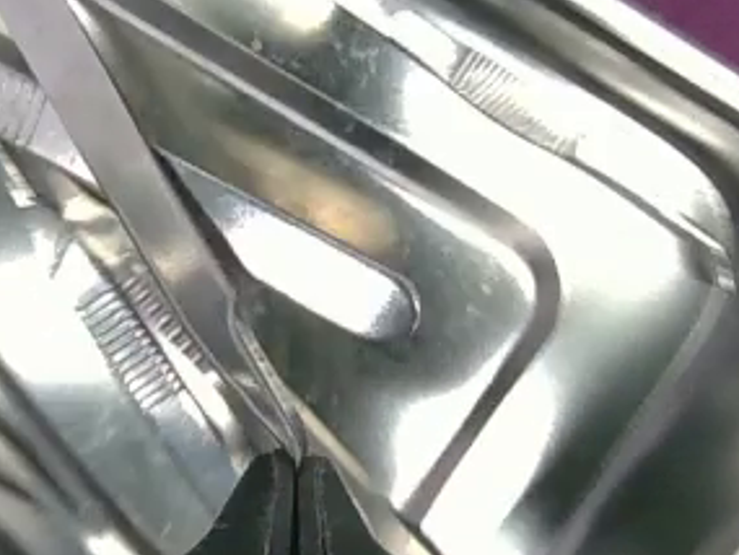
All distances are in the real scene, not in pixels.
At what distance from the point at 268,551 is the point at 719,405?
109mm

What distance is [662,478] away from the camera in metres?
0.185

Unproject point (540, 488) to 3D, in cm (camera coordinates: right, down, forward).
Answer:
(3.2, 4.0, 19.1)

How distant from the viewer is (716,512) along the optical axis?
162 mm

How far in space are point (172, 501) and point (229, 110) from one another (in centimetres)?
7.4

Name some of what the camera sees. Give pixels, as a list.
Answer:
- thin flat silver instrument (66,32)

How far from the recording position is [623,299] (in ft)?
0.604

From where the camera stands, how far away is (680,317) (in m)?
0.185

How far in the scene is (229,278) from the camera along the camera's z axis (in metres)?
0.181

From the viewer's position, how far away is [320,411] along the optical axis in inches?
7.36

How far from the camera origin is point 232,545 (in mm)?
103

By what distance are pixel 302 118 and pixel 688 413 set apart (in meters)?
0.087

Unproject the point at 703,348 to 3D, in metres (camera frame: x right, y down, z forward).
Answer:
(0.060, 0.013, 0.186)

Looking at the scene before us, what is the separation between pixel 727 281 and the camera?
0.184 m
